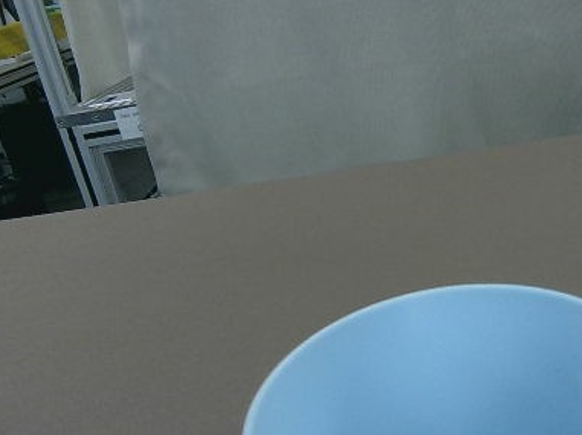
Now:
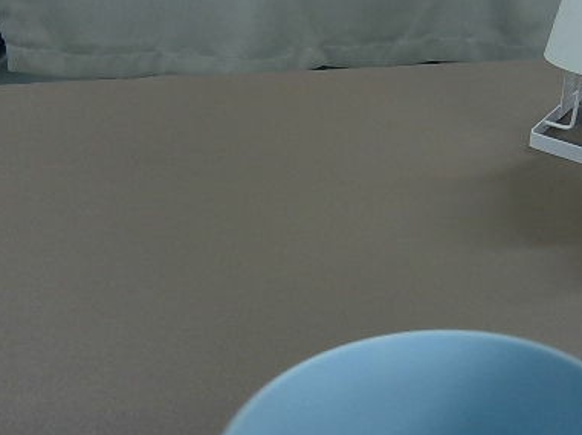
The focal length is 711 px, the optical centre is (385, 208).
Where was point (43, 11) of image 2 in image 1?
[200, 156]
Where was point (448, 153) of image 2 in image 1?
out of view
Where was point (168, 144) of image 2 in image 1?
[372, 238]
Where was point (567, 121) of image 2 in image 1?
out of view
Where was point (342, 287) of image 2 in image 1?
out of view
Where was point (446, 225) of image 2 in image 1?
out of view
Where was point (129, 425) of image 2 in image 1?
out of view
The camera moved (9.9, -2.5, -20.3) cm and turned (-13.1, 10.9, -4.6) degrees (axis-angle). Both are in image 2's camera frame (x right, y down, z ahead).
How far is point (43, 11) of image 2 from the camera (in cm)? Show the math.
Same point in image 1: (200, 156)
Lens distortion: small
Corrected for the turn = (200, 156) rotated by (13.1, -10.9, 4.6) degrees = (45, -47)
Shift in y = -47 - 11 = -58 px
Pixels from centre = -47 - 208 = -255 px
Depth = (focal length · move down - pixels from centre · move ahead) / shift = (711 · (-2.5) - (-255) · (-20.3)) / (-58) = (-1777.5 - 5176.5) / (-58) = -6954 / (-58) = 119.9 cm
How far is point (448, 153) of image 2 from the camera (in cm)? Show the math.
Same point in image 1: out of view, so can't triangulate
Depth by eye ≈ 57.5 cm
